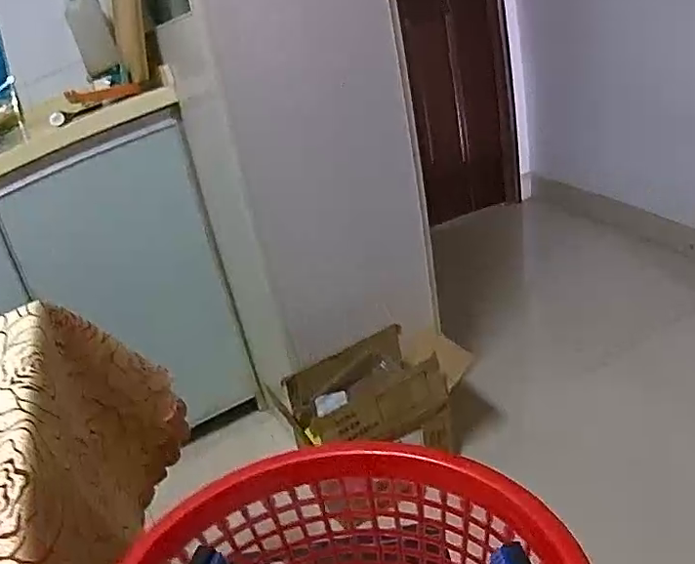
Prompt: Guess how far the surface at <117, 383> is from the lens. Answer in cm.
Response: approx. 58.8 cm

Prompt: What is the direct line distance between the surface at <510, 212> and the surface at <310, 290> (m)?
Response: approx. 1.417 m

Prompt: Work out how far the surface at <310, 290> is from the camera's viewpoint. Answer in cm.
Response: approx. 102.7 cm

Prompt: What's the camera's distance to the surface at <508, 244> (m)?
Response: approx. 1.991 m

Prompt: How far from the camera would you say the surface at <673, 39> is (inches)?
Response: approx. 60.4 in

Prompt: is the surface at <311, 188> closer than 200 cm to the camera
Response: yes

